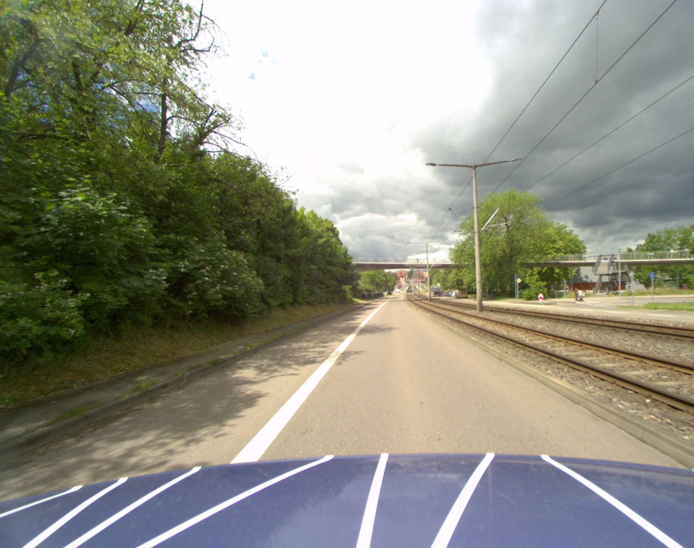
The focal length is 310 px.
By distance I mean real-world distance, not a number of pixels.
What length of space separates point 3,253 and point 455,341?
10.5 meters

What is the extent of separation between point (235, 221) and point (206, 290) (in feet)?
16.0

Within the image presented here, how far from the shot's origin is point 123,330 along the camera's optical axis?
7753 mm

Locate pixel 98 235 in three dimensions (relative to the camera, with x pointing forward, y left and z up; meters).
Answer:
(6.64, 4.61, 0.68)

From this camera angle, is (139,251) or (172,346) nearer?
(139,251)

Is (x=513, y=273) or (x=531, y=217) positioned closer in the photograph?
(x=531, y=217)

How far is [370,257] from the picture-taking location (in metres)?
62.5

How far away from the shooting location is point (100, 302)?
6516 millimetres

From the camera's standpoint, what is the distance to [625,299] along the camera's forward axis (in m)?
33.5

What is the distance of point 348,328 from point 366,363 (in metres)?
8.43

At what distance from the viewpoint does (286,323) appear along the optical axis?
17196 millimetres

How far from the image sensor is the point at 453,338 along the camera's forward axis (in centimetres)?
1049

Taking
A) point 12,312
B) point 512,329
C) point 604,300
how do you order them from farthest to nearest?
point 604,300, point 512,329, point 12,312

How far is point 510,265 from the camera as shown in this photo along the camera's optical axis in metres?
47.0

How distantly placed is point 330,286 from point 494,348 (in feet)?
78.7

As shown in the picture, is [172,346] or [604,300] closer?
[172,346]

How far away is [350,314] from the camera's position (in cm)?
2644

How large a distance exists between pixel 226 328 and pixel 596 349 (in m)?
12.0

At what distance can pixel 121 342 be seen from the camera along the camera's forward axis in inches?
307

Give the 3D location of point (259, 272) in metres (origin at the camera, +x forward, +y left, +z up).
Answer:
(15.95, 4.09, 0.02)

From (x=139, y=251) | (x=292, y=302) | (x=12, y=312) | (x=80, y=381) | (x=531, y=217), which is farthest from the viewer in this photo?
(x=531, y=217)

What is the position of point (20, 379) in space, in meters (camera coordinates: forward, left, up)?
(5.68, 5.21, -1.75)

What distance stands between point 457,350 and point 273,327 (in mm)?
9415
